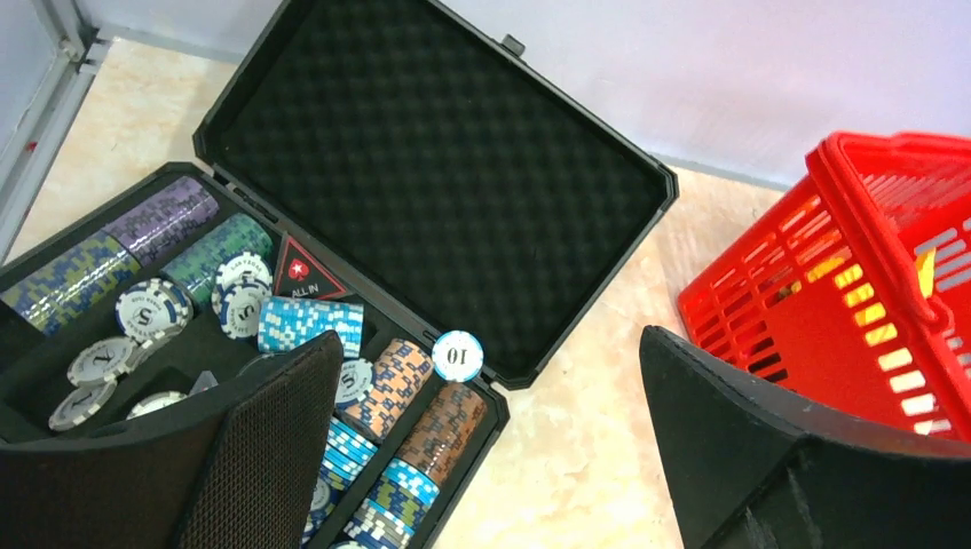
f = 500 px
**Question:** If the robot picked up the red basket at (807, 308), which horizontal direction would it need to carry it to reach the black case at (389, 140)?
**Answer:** left

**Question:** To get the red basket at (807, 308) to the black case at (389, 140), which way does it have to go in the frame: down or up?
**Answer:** up

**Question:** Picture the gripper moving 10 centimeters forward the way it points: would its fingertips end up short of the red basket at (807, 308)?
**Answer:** yes

